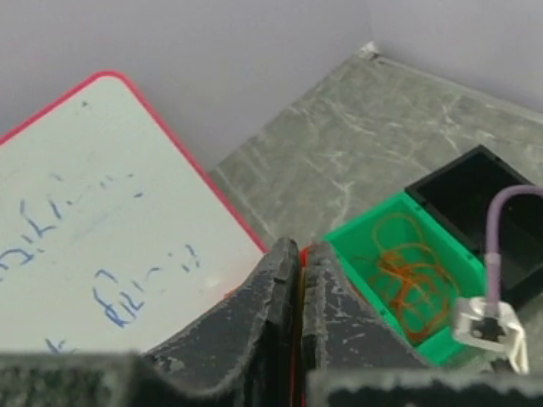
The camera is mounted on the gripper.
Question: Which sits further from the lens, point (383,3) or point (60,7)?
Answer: point (383,3)

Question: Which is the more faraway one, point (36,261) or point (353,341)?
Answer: point (36,261)

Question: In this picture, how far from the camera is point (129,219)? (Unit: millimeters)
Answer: 683

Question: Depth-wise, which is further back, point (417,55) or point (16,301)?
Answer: point (417,55)

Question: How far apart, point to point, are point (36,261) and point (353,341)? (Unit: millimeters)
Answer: 614

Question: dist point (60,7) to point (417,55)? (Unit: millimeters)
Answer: 588

